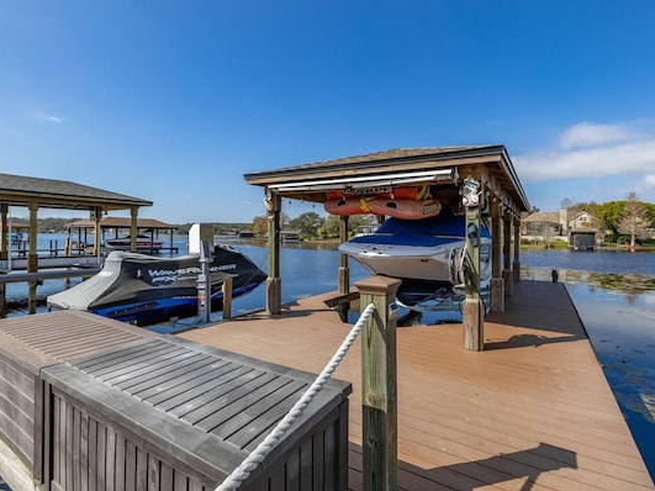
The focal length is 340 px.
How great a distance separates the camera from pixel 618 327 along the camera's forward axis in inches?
303

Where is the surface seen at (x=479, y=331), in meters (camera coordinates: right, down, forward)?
(2.15, 1.21, 4.72)

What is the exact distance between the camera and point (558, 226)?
63212 millimetres

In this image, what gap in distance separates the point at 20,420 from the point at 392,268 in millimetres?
6352

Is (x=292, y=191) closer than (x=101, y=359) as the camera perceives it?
No

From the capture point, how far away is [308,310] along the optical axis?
7.72 m

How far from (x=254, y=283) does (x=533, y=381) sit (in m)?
8.58

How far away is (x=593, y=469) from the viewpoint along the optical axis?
88.5 inches

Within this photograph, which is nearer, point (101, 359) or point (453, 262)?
point (101, 359)

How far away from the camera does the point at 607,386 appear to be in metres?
3.52

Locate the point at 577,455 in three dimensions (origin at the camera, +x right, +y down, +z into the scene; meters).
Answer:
(1.81, 1.51, 2.39)

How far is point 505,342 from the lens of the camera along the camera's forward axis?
16.9 ft

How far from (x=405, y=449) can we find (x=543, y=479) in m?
0.89

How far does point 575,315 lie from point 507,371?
449 cm

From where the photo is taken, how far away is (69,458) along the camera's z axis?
2018 millimetres

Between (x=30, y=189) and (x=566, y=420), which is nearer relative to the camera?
(x=566, y=420)

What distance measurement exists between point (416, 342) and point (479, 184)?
253cm

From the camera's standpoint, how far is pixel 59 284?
1536 cm

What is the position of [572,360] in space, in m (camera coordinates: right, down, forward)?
(3.21, 1.50, 4.31)

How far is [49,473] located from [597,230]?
66.8 m

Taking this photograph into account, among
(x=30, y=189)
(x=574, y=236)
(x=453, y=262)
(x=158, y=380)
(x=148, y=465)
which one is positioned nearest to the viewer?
(x=148, y=465)

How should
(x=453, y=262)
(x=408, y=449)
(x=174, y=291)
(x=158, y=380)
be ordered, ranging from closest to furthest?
(x=158, y=380), (x=408, y=449), (x=453, y=262), (x=174, y=291)

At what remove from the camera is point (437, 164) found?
4.86 meters
